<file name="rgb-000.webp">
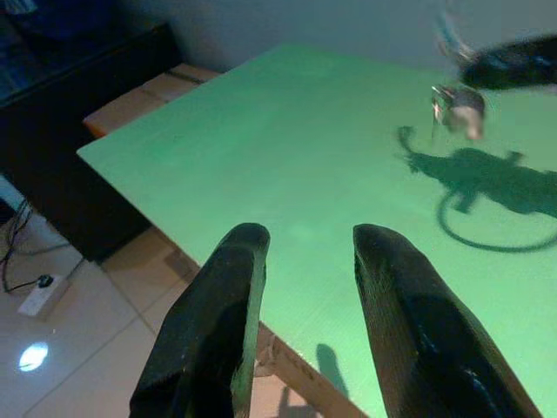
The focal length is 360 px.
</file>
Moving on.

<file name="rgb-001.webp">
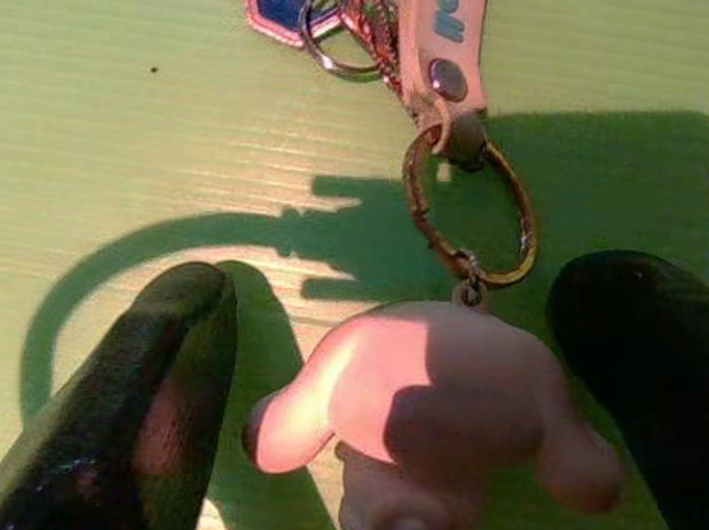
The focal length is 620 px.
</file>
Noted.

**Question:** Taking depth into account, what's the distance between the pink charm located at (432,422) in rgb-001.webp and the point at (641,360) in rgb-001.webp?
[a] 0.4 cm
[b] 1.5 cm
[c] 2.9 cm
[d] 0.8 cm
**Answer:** c

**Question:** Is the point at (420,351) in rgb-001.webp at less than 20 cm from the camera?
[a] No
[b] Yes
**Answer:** b

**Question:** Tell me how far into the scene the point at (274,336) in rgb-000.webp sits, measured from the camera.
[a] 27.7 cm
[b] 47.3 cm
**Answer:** a

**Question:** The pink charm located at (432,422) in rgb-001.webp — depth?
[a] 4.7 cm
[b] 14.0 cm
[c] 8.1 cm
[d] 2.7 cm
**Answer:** c

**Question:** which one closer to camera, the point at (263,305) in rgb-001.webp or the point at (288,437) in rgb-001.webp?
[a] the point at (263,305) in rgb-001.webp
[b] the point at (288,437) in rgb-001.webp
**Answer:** b

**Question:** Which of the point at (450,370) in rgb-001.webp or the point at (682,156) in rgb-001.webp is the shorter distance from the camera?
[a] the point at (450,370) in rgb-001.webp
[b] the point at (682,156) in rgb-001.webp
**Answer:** a

